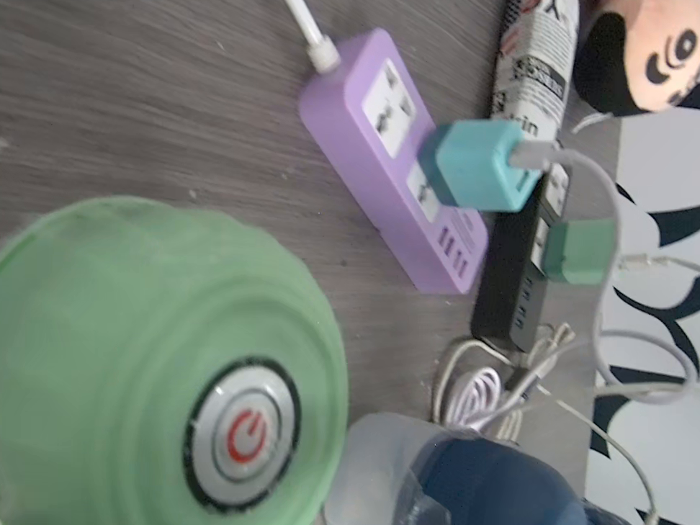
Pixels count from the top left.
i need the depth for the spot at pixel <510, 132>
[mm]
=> 256 millimetres
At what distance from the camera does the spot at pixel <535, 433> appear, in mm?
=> 521 millimetres
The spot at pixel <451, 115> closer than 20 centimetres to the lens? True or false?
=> false
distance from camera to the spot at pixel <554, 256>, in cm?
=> 41 centimetres
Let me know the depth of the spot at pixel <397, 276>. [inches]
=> 13 inches
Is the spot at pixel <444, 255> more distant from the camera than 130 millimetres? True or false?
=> true
